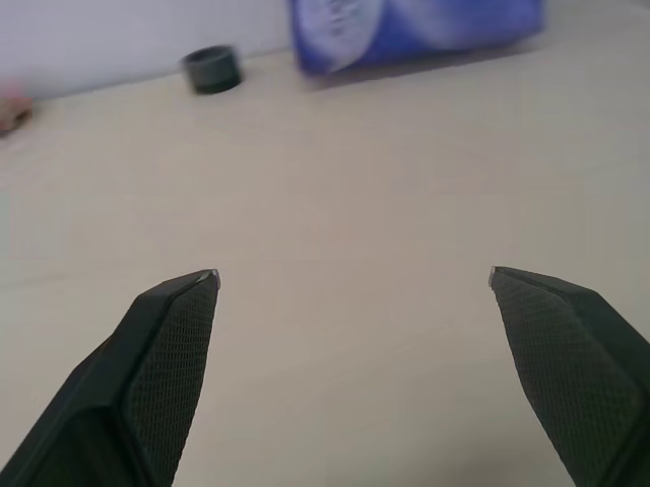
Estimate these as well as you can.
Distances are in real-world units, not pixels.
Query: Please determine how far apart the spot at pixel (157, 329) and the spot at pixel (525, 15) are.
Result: 43.2 cm
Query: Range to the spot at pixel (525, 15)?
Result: 36.6 cm
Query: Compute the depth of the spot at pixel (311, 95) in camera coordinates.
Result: 39.4 cm
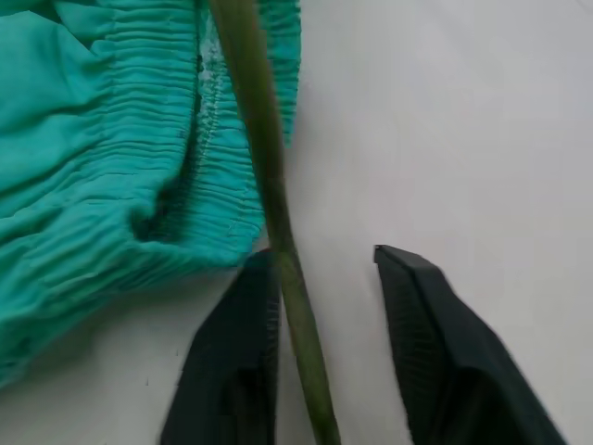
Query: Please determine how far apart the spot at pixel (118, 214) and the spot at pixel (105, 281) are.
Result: 1.4 cm
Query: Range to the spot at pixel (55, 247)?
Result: 6.8 cm
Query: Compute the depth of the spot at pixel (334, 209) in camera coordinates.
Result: 11.2 cm
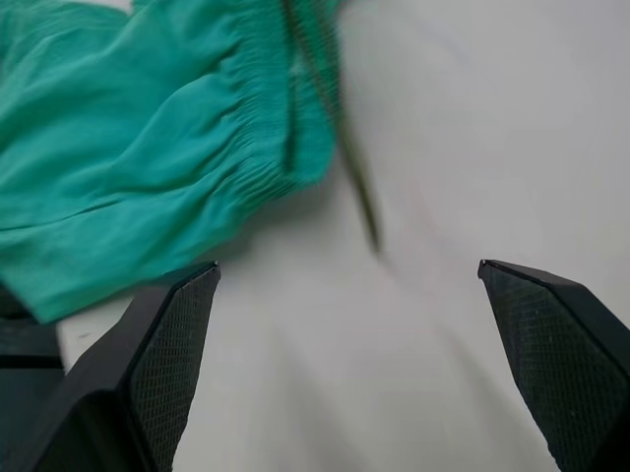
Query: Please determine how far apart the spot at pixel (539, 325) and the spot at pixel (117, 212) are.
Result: 16.8 cm
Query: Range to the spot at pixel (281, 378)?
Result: 16.1 cm
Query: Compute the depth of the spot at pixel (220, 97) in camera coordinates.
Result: 18.9 cm
